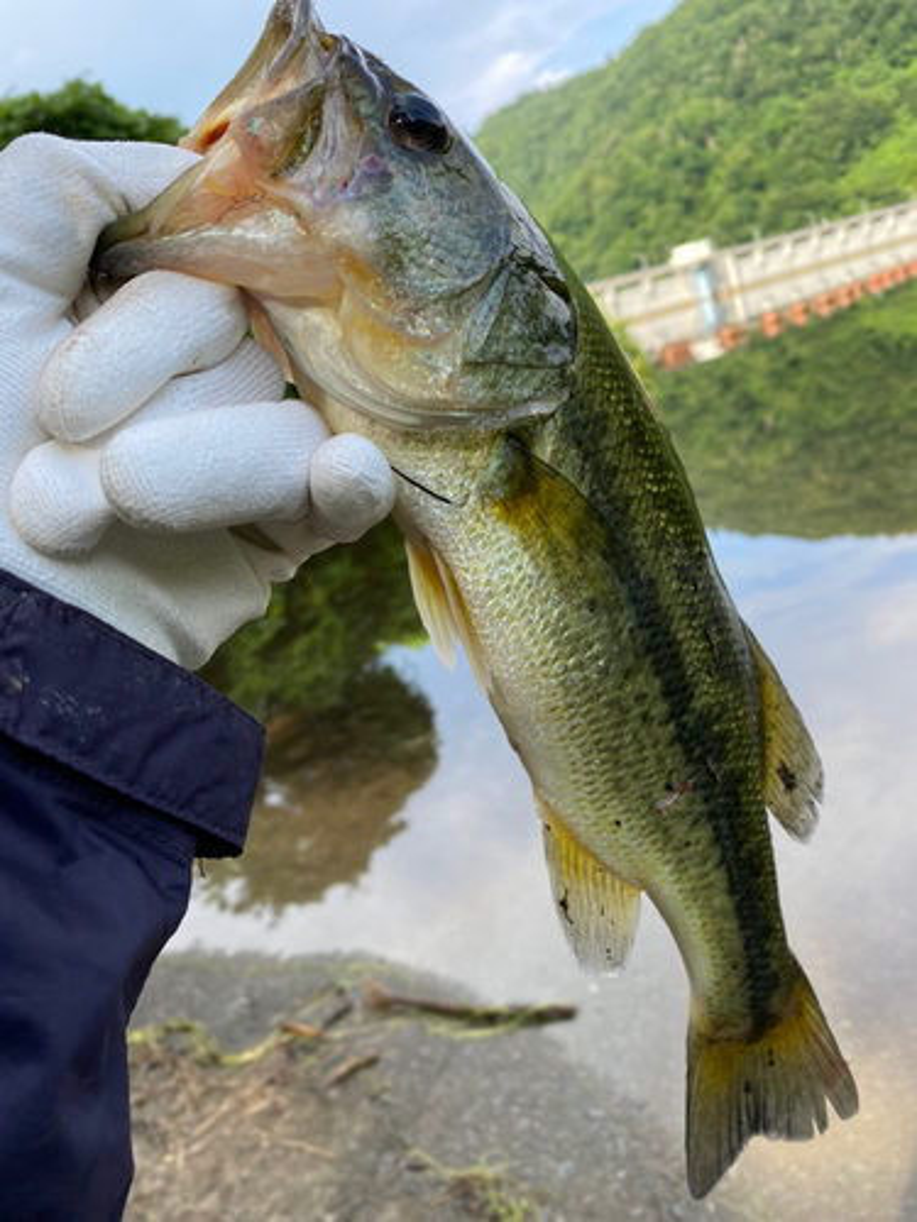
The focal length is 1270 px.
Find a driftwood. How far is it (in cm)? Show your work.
Position in the image: (470, 1010)
Opposite edges: (365, 998), (573, 1017)
Span in pixels = √((573 - 365)² + (1017 - 998)²) = 209 px
True span ≈ 24.0 cm
Depth = focal length · true span / span in pixels = 1270 · 24.0 / 209 = 145.8 cm
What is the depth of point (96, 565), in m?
0.627
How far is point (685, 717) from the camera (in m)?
0.727
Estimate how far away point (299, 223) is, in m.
0.621
